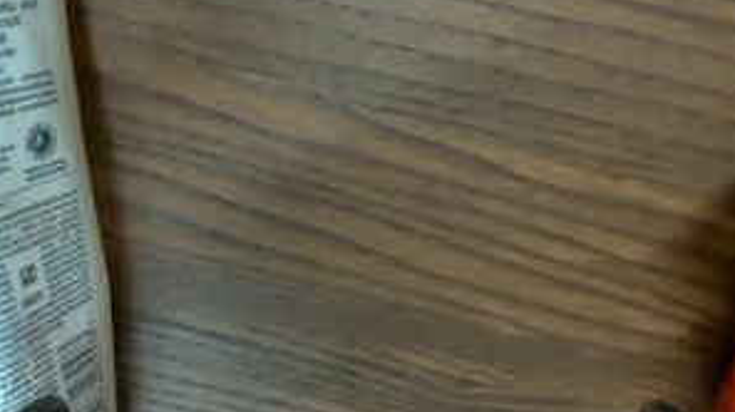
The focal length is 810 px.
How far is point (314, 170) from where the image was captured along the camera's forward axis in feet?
0.730

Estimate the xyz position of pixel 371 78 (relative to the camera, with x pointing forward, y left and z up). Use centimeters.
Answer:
(21.8, -0.1, 3.5)

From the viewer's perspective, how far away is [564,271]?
0.812 feet

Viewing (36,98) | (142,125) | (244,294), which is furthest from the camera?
(244,294)

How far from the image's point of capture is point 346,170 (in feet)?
0.736

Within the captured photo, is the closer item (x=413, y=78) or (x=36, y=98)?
(x=36, y=98)

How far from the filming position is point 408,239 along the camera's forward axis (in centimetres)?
23.4

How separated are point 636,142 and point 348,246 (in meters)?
0.090

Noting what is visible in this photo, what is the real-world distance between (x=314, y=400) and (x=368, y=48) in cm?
10.6

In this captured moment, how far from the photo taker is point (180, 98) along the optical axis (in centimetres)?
21.0

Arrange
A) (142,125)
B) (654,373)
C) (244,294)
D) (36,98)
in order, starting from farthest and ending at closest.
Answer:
(654,373) → (244,294) → (142,125) → (36,98)

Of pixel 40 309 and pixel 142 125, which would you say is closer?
pixel 40 309

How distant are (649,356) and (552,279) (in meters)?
0.045

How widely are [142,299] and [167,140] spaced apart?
0.152 feet

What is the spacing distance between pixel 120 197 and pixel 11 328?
0.052 metres

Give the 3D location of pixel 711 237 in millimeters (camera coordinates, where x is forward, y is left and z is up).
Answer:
(253, -107, -9)

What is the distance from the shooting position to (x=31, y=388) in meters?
0.179

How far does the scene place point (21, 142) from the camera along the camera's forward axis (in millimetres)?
175

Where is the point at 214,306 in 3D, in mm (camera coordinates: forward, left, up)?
(230, 43, -28)

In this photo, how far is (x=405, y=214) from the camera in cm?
23.2

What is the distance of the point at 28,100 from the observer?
17.5 centimetres

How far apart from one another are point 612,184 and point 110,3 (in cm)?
15.1

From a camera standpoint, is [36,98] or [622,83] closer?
[36,98]
